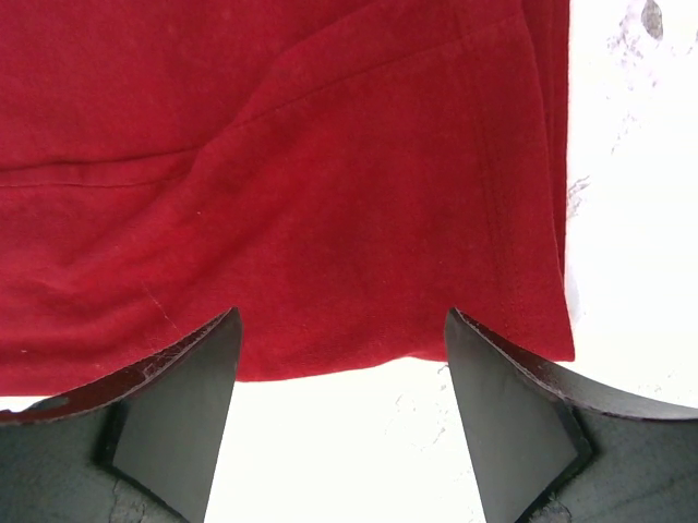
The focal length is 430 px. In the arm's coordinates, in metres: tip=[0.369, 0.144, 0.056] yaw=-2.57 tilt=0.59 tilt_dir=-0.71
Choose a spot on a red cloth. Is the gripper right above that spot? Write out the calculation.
Red cloth: at (335, 169)
Going straight down, the gripper lands at: (359, 283)
Gap right in the picture ~ -0.011 m
Gap up in the picture ~ 0.048 m
Picture right, in the arm's axes = (cos(yaw), sin(yaw)) = (cos(-2.57), sin(-2.57)) = (-0.841, -0.541)
Picture up, in the arm's axes = (-sin(yaw), cos(yaw)) = (0.541, -0.841)
Move = gap right * picture right + gap up * picture up = -0.011 * (-0.841, -0.541) + 0.048 * (0.541, -0.841) = (0.035, -0.034) m
Goal = tip + move = (0.369, 0.144) + (0.035, -0.034) = (0.404, 0.110) m
Distance to move = sqrt(0.035**2 + (-0.034)**2) = 0.049 m
Lined up (within 0.02 m)? 0.049 >= 0.02, so no
